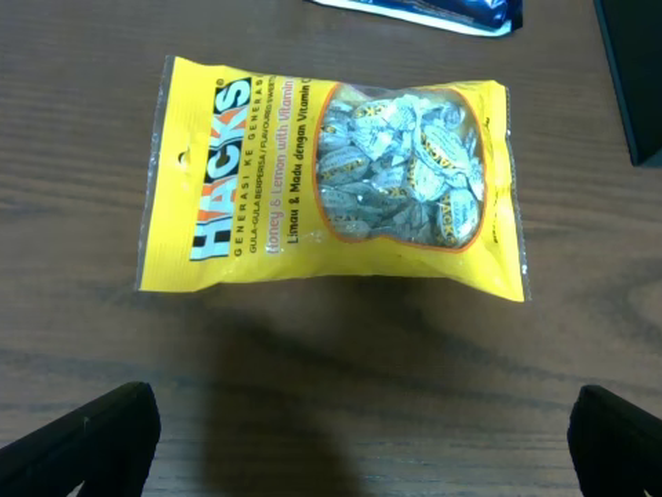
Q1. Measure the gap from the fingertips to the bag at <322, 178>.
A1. 4.4 in

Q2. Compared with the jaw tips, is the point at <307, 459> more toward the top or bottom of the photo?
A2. bottom

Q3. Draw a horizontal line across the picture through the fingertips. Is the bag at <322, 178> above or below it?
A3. above

